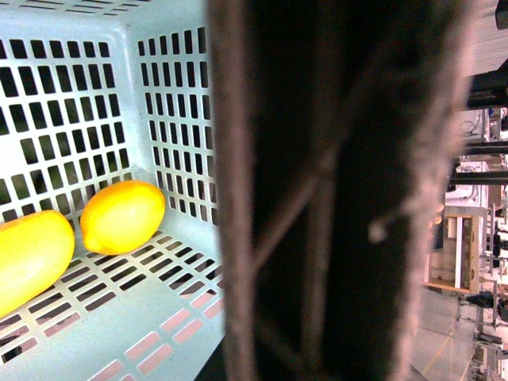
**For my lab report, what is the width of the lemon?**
Approximately 7.7 centimeters

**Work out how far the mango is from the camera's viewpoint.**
Approximately 23.7 centimeters

